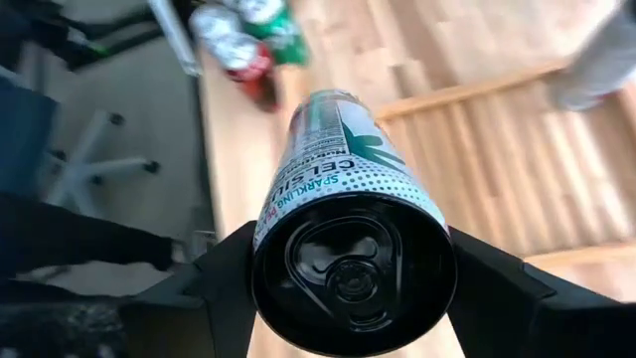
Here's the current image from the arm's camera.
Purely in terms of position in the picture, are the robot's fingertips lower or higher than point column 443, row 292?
higher
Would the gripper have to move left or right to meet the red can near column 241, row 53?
left
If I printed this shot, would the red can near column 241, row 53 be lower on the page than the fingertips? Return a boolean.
false
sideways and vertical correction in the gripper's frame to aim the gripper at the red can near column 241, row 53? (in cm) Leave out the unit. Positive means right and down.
[-11.8, -6.1]
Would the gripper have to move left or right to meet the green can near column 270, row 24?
left
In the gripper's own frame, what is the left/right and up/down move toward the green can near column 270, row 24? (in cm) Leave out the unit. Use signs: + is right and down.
[-8.2, -9.7]
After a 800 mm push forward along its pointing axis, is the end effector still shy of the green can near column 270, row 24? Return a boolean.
false
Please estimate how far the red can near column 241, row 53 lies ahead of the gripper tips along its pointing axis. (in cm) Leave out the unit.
34.9
